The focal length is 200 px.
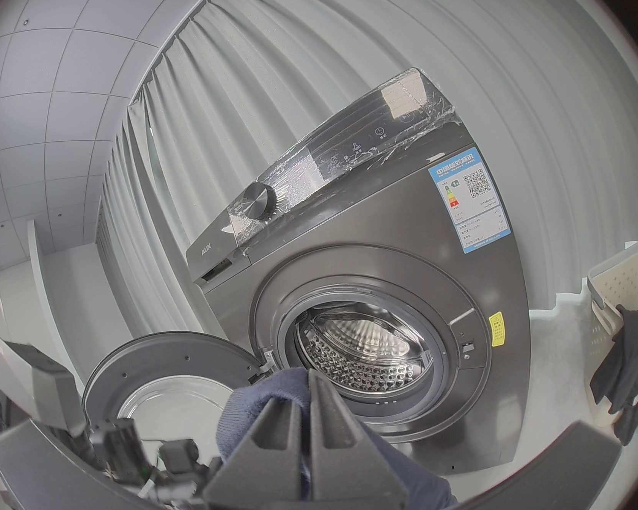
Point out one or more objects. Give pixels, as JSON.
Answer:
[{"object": "cloth", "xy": [263, 402]}]

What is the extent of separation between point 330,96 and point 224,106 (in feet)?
2.087

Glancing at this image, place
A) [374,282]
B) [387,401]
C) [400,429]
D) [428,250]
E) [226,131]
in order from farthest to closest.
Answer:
1. [226,131]
2. [387,401]
3. [400,429]
4. [374,282]
5. [428,250]

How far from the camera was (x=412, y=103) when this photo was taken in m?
0.194

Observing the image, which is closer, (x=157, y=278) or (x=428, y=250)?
(x=428, y=250)

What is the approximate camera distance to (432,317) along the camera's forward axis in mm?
256

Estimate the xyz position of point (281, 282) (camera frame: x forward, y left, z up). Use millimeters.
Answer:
(344, 66, -49)

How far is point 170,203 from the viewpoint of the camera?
3.790 feet

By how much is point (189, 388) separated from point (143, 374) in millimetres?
92

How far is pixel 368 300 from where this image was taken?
0.281m

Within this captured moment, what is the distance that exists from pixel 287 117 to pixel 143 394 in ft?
3.631

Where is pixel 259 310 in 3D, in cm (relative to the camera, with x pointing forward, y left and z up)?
(38.2, 12.0, -11.2)

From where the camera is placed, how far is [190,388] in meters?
0.280

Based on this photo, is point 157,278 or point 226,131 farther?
point 157,278

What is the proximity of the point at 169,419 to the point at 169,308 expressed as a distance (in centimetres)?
149.1

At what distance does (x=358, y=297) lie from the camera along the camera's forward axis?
0.939ft

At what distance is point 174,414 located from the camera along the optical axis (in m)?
0.239

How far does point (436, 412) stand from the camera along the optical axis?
0.913 feet
